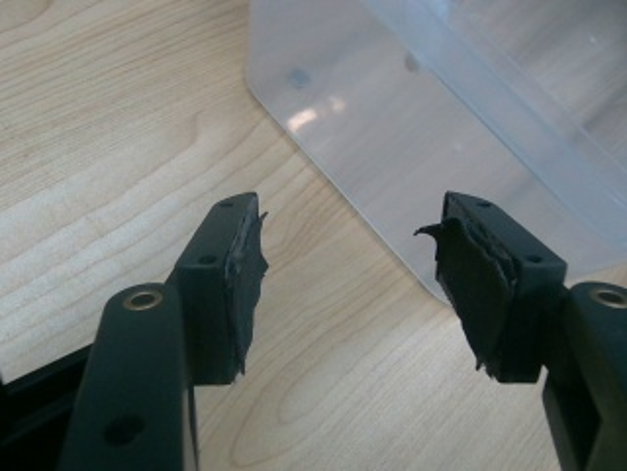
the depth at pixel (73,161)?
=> 18.0 cm
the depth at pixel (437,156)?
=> 22.5 cm
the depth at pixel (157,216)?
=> 17.9 cm
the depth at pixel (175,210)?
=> 18.2 cm
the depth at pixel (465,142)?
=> 23.3 cm
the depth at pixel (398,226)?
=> 20.2 cm
